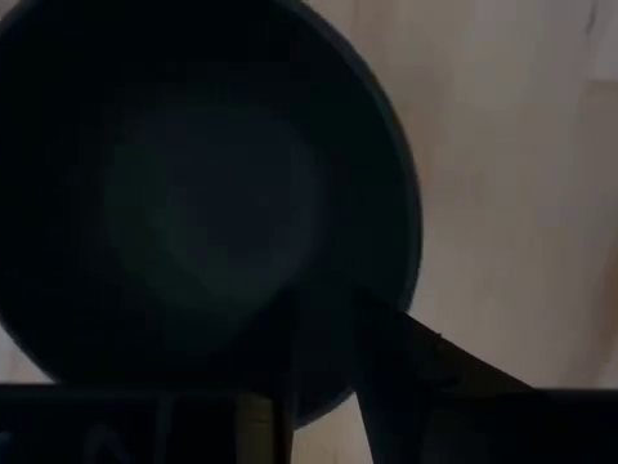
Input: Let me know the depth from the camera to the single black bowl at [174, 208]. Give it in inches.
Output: 7.3
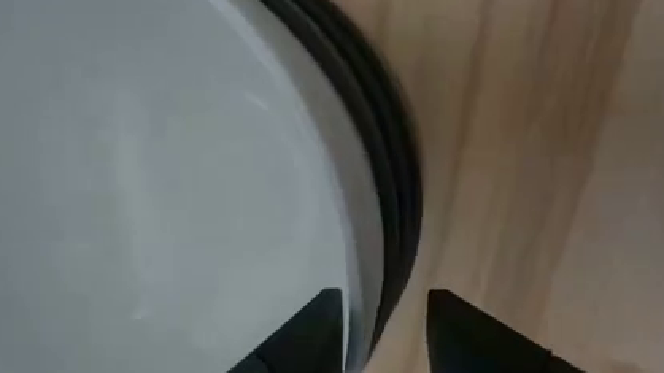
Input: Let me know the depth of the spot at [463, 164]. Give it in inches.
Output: 8.5
